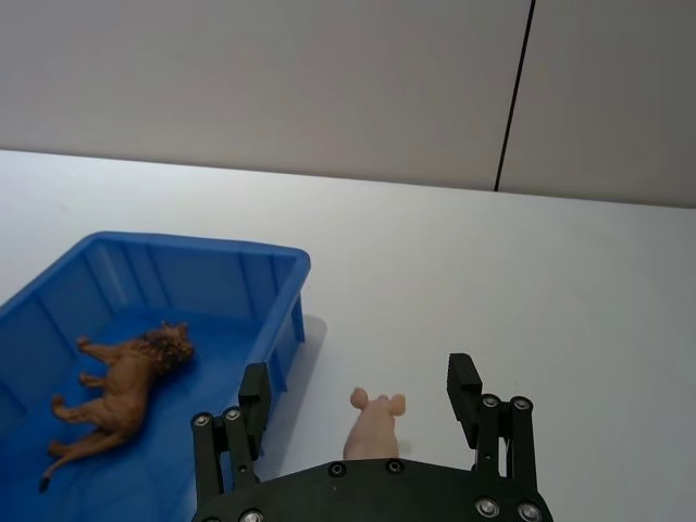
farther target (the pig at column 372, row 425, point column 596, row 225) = point column 596, row 225
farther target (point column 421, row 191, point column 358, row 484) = point column 421, row 191
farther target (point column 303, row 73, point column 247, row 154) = point column 247, row 154
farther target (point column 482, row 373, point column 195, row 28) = point column 195, row 28
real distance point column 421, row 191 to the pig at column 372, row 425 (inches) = 13.6
